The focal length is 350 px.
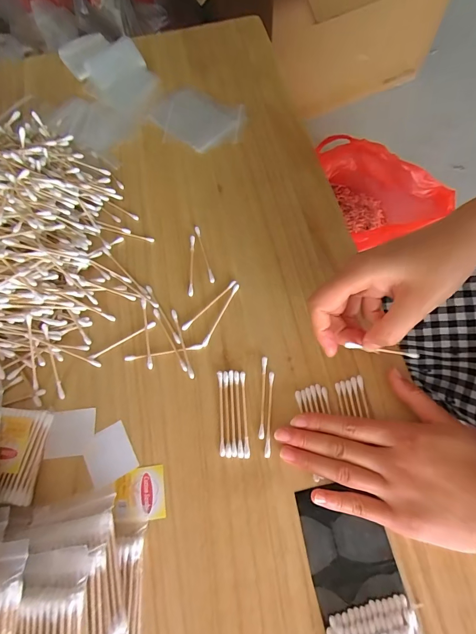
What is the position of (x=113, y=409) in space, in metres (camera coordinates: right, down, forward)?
(-0.110, 0.082, 0.307)

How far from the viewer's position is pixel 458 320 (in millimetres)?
330

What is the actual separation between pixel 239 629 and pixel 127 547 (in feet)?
0.316

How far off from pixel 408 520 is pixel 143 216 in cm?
37.5

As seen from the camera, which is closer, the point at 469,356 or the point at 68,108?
the point at 469,356

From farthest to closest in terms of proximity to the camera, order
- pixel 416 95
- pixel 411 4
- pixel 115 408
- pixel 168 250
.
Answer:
pixel 416 95 > pixel 411 4 > pixel 168 250 > pixel 115 408

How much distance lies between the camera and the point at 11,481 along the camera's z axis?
0.892 ft

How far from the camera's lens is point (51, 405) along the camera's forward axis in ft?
1.007

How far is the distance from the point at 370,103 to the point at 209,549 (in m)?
1.560

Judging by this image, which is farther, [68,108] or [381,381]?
[68,108]

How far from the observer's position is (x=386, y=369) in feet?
1.000

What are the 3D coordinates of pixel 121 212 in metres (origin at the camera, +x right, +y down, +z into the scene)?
(-0.133, -0.120, 0.395)

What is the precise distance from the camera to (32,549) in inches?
9.13

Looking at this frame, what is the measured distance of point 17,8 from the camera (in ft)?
4.987

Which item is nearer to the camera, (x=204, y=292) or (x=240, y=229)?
(x=204, y=292)

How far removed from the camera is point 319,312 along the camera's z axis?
261mm

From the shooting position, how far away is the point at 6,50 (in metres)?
1.276

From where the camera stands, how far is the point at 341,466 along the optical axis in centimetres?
26.4

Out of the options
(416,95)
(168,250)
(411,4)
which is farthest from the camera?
(416,95)

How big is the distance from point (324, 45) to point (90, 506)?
1373 millimetres

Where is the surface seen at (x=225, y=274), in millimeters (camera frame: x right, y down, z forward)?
(-13, -44, 356)

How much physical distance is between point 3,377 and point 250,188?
0.323m

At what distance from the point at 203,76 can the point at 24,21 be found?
1.698m
